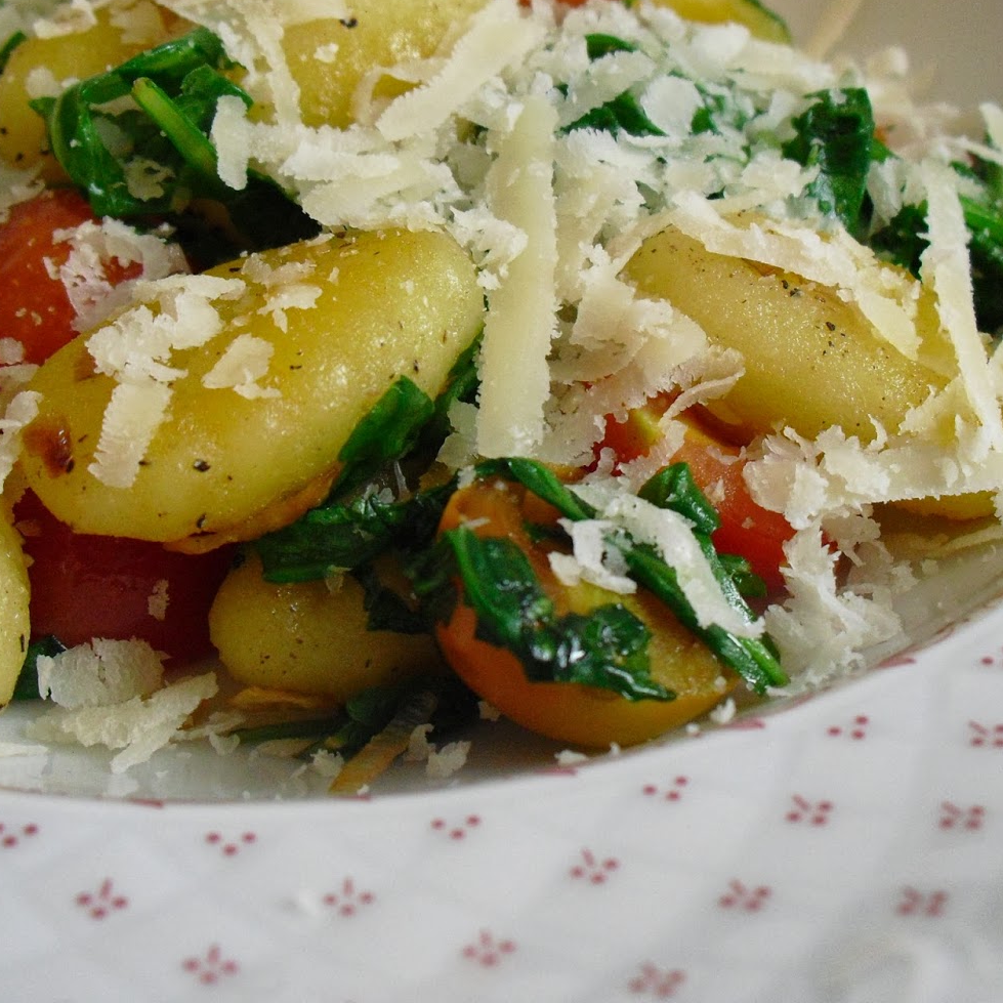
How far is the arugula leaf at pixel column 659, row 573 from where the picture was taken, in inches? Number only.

6.0

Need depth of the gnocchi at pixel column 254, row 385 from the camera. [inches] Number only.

5.8

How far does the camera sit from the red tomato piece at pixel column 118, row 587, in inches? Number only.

6.3

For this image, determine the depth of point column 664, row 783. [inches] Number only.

5.4

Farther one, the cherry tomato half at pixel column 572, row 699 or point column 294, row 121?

point column 294, row 121

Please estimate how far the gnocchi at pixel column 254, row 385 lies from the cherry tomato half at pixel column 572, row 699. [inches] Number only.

1.3

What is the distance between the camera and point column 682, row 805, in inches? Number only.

5.3

